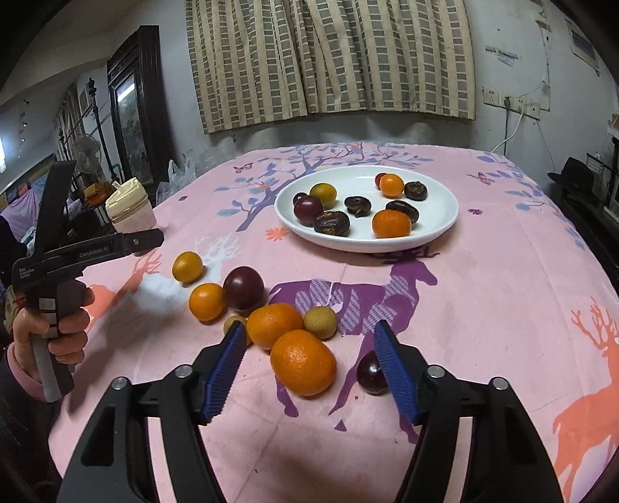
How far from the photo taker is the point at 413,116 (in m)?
0.870

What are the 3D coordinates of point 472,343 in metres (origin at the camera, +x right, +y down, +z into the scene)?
(0.128, 0.063, 0.151)

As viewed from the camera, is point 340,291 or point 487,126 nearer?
point 340,291

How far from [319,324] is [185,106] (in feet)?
5.502

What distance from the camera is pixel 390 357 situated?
0.091 metres

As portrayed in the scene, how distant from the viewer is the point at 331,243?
0.239 m

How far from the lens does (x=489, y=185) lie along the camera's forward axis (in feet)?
1.199

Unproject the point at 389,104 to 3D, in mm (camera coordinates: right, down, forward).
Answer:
(332, -675, 806)

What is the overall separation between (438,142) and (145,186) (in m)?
1.893

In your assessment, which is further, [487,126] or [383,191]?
[487,126]

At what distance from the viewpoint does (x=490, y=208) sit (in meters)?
0.293

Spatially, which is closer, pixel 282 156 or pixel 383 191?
pixel 383 191

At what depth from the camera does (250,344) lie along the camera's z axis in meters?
0.188

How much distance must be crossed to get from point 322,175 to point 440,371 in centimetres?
38.6

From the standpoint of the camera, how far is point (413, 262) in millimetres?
233

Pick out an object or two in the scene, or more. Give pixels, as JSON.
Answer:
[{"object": "white plate", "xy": [445, 220]}, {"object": "dark fruit", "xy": [402, 210]}]

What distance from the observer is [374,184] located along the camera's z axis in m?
0.392

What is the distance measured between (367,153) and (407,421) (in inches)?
23.37
